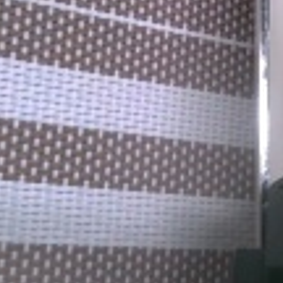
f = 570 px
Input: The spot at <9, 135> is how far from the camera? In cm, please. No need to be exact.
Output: 11cm.
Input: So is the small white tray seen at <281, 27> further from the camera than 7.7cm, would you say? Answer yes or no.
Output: Yes.
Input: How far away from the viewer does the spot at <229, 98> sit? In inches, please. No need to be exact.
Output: 5in.
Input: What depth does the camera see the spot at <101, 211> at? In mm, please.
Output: 115mm.
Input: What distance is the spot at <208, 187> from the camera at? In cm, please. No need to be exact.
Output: 12cm.
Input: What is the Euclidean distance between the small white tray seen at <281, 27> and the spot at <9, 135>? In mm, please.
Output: 62mm.
